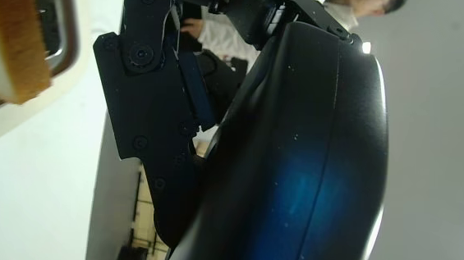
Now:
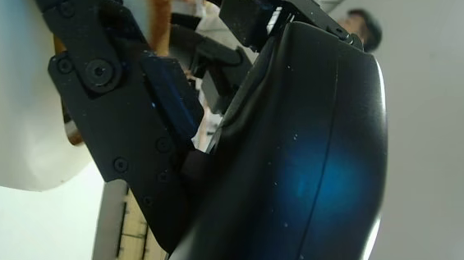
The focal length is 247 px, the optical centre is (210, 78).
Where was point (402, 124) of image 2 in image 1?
[420, 101]
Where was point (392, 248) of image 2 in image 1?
[400, 224]
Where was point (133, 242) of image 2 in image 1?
[148, 208]
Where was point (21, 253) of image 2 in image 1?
[7, 220]
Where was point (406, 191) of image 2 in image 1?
[418, 169]
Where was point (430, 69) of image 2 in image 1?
[455, 43]
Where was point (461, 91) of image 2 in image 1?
out of view
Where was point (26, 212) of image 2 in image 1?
[9, 181]
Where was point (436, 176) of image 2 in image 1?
[451, 155]
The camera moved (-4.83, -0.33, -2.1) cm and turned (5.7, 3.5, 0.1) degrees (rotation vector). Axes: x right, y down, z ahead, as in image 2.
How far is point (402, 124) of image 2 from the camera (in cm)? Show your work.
Same point in image 1: (420, 101)
Lens distortion: small
With the camera's turn undone = (420, 101) rotated by (-5.7, -3.5, -0.1) degrees = (398, 124)
Shift in x = 398 − 402 = -4 px, too small to triangulate
Depth by eye ≈ 239.8 cm
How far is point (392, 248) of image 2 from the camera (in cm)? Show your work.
Same point in image 1: (400, 224)
Lens distortion: too large to triangulate
Depth by eye ≈ 225.7 cm
